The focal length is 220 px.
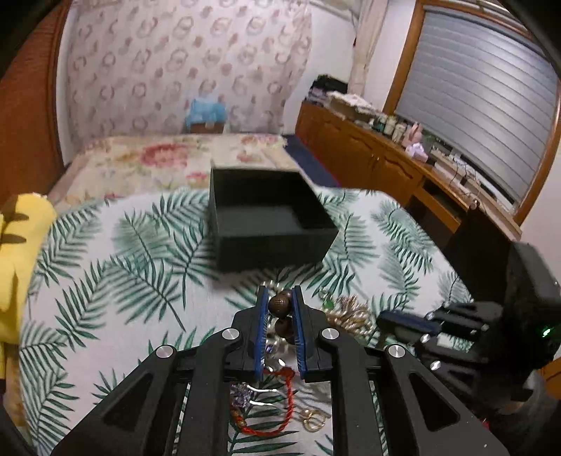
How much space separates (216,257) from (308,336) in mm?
155

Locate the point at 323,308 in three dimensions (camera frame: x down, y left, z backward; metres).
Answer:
(0.074, -0.046, -0.219)

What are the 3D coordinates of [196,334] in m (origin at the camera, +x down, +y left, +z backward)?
(0.085, 0.075, -0.169)

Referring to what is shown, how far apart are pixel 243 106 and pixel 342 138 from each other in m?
0.988

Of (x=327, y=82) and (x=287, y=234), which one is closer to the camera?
(x=287, y=234)

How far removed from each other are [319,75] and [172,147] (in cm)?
170.5

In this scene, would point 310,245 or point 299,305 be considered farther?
point 310,245

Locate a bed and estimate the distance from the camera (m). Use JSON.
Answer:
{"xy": [168, 158], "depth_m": 0.927}

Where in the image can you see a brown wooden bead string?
(279, 303)

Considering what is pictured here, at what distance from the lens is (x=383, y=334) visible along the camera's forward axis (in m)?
0.209

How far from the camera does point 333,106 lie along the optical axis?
5.392 feet

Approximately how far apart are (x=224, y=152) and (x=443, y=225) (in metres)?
1.341

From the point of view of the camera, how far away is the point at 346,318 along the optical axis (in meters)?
0.211

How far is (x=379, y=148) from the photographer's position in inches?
52.20

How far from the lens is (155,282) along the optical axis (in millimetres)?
192

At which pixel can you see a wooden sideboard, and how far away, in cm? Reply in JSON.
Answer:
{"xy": [385, 158], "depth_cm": 130.1}

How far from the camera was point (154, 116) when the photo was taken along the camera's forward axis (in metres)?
1.464

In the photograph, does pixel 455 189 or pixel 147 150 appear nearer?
pixel 147 150

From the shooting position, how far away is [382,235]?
13.61 inches

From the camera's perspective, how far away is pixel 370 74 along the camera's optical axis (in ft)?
5.081
